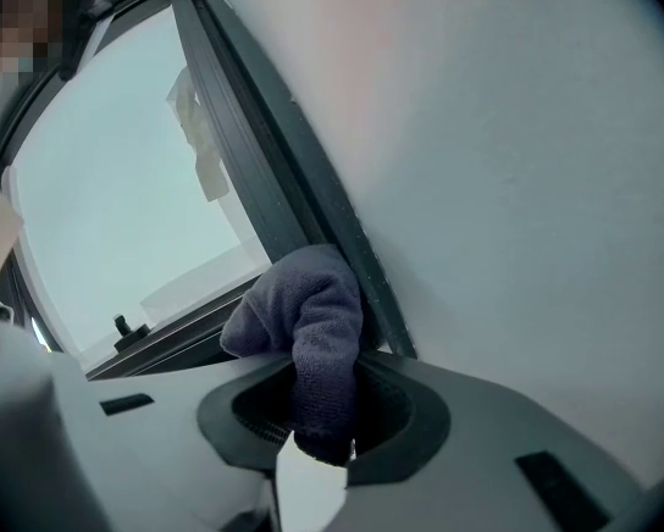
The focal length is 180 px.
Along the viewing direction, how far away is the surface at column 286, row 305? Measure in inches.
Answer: That's 3.9 inches.
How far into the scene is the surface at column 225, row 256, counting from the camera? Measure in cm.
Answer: About 30.4 centimetres.
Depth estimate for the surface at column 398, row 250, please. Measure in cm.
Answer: Estimated at 9.6 centimetres.
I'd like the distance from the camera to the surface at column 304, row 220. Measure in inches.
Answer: It's 4.8 inches away.
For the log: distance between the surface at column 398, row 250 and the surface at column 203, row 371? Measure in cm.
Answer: The distance is about 11.3 centimetres.
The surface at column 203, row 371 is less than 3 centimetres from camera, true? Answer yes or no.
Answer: No
